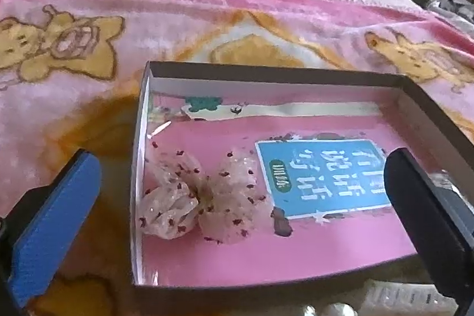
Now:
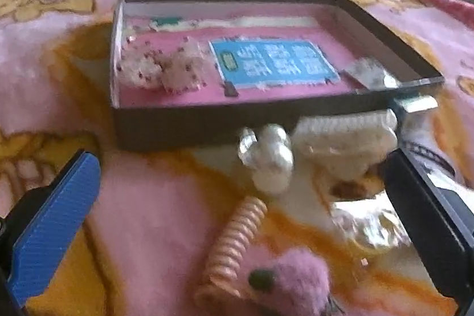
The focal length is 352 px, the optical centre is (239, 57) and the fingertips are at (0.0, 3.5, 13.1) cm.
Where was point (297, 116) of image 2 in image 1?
[365, 281]
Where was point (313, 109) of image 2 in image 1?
[385, 274]
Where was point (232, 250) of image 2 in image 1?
out of view
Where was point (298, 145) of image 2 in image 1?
out of view
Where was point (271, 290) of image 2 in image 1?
out of view
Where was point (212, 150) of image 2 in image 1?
out of view
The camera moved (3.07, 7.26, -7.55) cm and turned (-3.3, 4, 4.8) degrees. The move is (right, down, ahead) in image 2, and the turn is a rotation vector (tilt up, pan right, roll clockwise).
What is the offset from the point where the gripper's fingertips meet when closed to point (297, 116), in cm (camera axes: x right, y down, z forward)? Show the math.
Match in image 1: (365, 281)
Lens distortion: too large to triangulate
Depth ≈ 25.7 cm
Right of the camera = (x - centre x) * depth / focal length = (297 - 239) * 25.7 / 352 = 4.2 cm
Down from the camera = (y - centre y) * depth / focal length = (116 - 57) * 25.7 / 352 = 4.3 cm
Offset = (right, down, depth) - fingertips = (4.2, 4.3, 25.7) - (0.0, 3.5, 13.1) = (4.2, 0.8, 12.6) cm
Is that point where the fingertips would close? no
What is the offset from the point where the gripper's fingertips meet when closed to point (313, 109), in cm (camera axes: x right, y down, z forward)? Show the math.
Match in image 1: (385, 274)
Lens distortion: too large to triangulate
Depth ≈ 25.8 cm
Right of the camera ≈ 5.6 cm
Down from the camera ≈ 4.0 cm
Offset = (right, down, depth) - fingertips = (5.6, 4.0, 25.8) - (0.0, 3.5, 13.1) = (5.6, 0.5, 12.7) cm
Is that point where the fingertips would close? no
